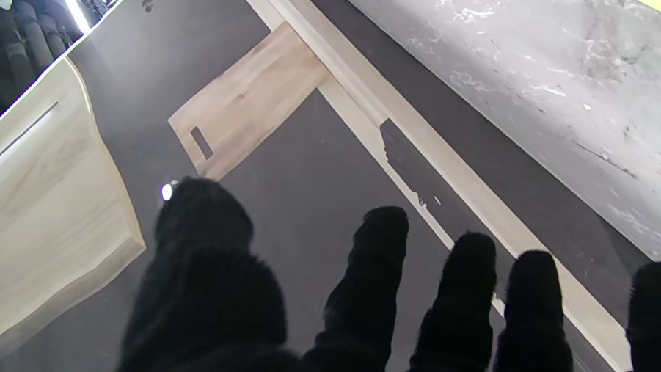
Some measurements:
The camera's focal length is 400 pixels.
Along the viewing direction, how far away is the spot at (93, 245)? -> 70.2cm.
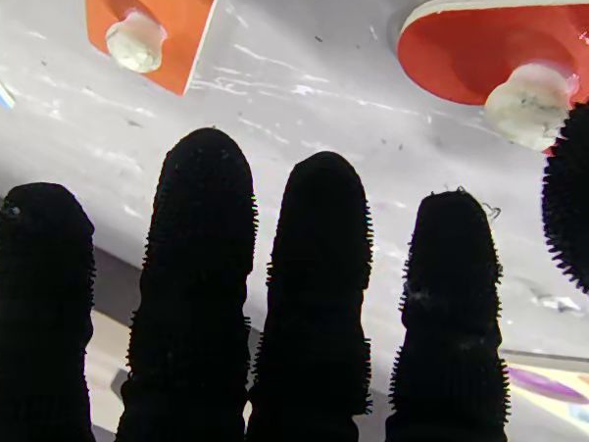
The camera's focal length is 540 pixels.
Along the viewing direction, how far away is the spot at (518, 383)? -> 30.4cm.
